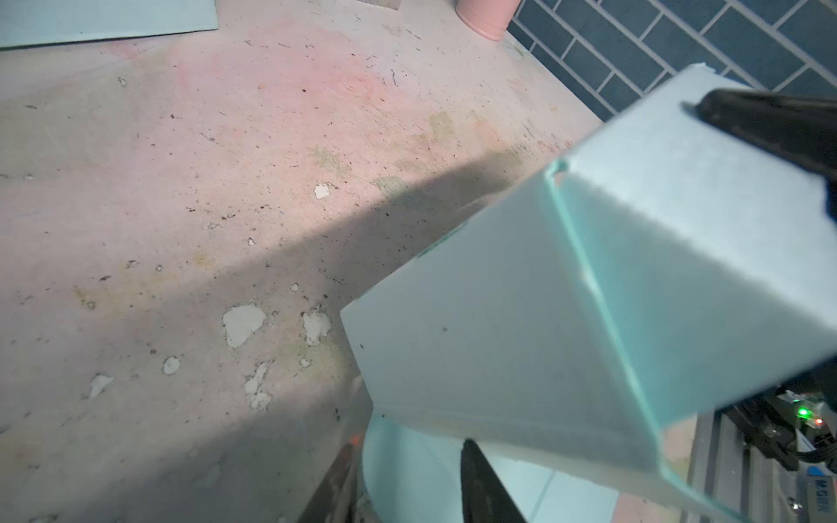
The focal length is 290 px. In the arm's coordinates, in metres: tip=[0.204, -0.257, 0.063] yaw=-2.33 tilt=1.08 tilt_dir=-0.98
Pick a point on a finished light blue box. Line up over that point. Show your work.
Finished light blue box: pixel (632, 293)
Going straight down, the gripper lands at: (365, 465)
Offset right in the image ≈ 0.010 m
Offset up in the image ≈ 0.017 m
Image right, in the arm's axes = (cos(yaw), sin(yaw)) = (cos(-2.33), sin(-2.33)) = (-0.688, -0.725)
Image up, in the arm's axes = (-sin(yaw), cos(yaw)) = (0.725, -0.688)
Move = offset right × image right + offset up × image up = 0.010 × (-0.688, -0.725) + 0.017 × (0.725, -0.688) = (0.005, -0.019) m
Target = tip + move = (0.204, -0.257) + (0.005, -0.019) = (0.209, -0.276) m
Distance to move = √(0.005² + (-0.019)²) = 0.01965 m
Lined up already (within 0.02 m)? 0.01965 < 0.02, so yes
